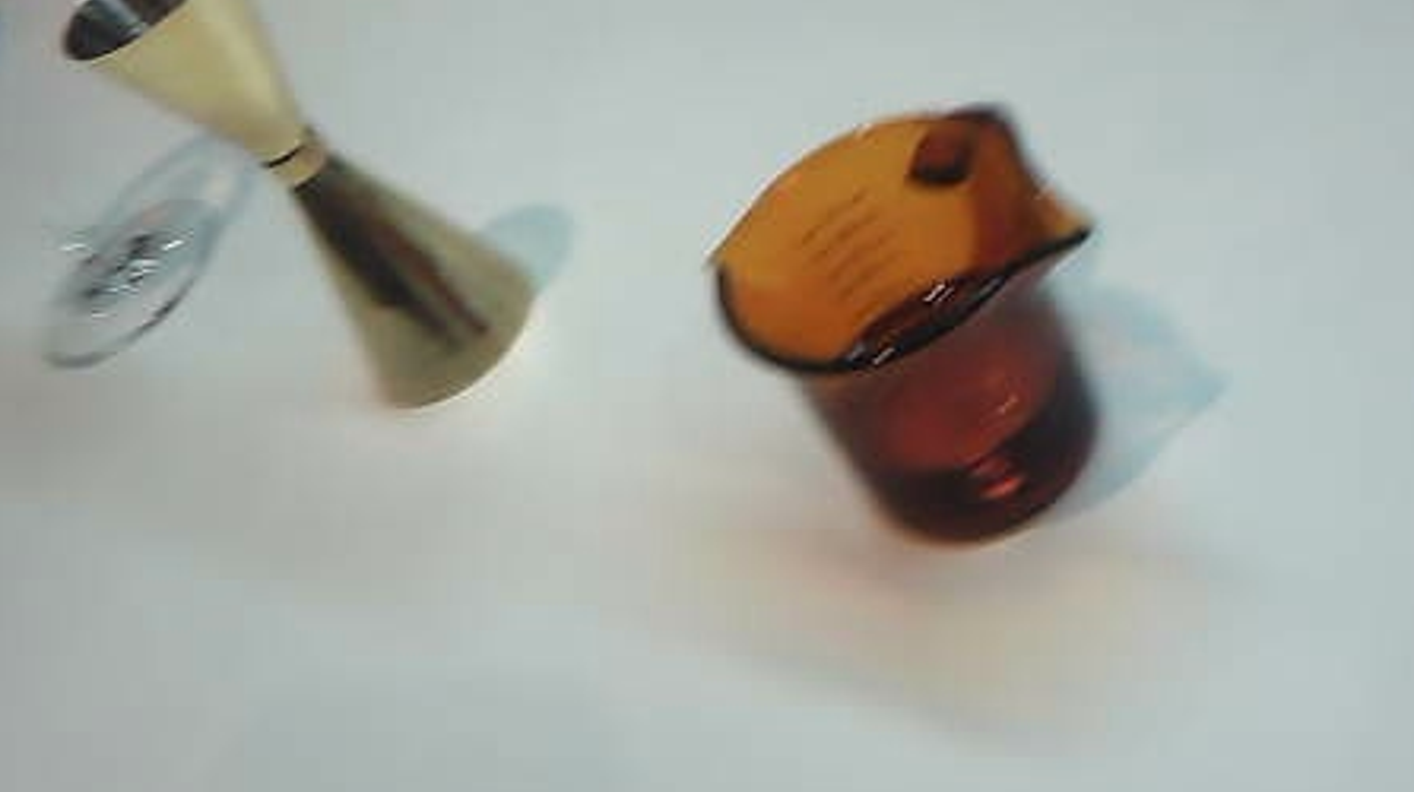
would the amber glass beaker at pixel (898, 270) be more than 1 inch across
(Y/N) Y
